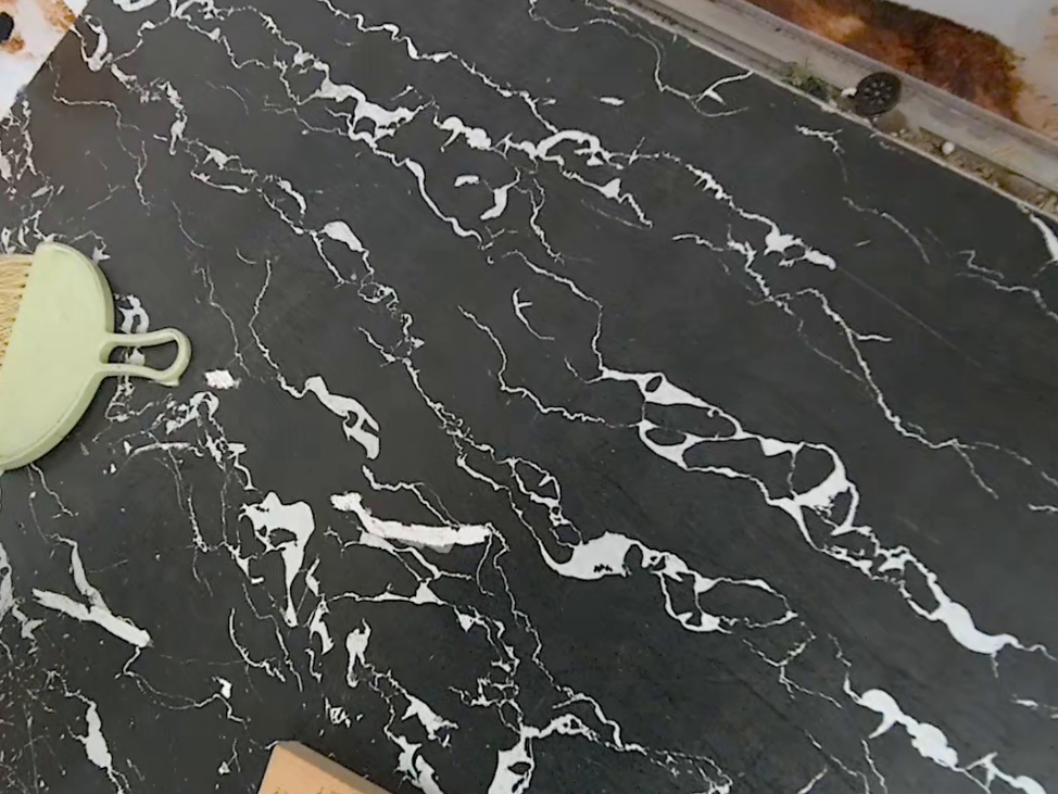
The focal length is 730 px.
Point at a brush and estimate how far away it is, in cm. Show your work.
Pixel: (40, 336)
Edge pixels: (46, 451), (95, 266)
Apparent size = sqrt((95 - 46)^2 + (451 - 266)^2) = 191 px
Actual size ≈ 9.5 cm
Distance = focal length * actual size / apparent size = 730 * 9.5 / 191 = 36.3 cm
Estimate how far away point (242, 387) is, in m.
0.34
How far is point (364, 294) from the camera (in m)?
0.33
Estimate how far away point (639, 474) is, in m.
0.27
